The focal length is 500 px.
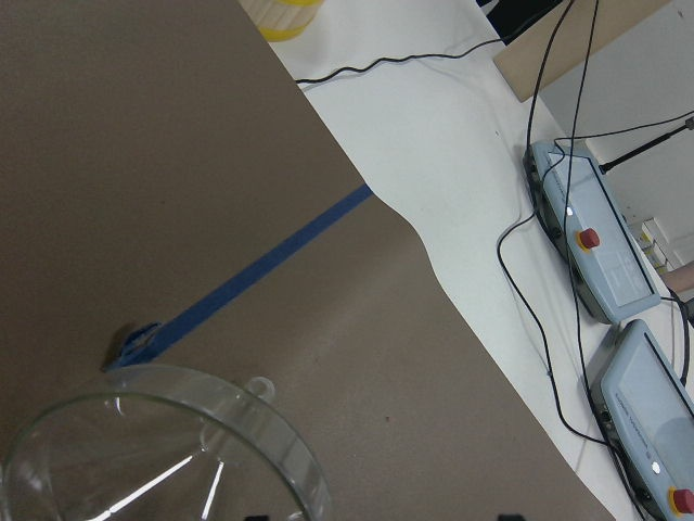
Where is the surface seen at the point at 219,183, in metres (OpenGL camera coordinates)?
(-0.074, 0.046, -0.293)

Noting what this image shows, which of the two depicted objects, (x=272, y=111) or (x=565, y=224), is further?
(x=565, y=224)

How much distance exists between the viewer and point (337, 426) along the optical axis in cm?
28.2

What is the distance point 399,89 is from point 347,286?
40.1 cm

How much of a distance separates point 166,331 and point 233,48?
0.20m

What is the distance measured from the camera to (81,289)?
0.23m

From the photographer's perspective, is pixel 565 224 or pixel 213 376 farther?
pixel 565 224

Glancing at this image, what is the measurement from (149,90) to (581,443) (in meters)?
0.60

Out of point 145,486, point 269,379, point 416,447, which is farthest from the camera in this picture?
point 416,447

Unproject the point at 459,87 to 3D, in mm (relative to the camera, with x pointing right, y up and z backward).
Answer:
(164, 259, -743)

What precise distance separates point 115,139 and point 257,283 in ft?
0.35

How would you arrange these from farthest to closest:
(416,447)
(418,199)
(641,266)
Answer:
1. (641,266)
2. (418,199)
3. (416,447)

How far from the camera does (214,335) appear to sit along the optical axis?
10.10 inches

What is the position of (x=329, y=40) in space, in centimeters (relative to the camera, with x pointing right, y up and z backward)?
(-2.1, 25.9, -58.7)

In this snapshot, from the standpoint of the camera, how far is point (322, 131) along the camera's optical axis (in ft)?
1.19

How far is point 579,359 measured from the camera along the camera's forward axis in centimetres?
67.6

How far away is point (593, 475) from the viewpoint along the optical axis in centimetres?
60.1

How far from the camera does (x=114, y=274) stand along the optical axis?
0.780ft

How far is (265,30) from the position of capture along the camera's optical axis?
50.0 cm

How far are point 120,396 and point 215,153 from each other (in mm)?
149

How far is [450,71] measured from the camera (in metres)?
0.74

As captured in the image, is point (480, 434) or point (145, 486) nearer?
point (145, 486)

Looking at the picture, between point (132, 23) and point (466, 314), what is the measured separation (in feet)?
1.38
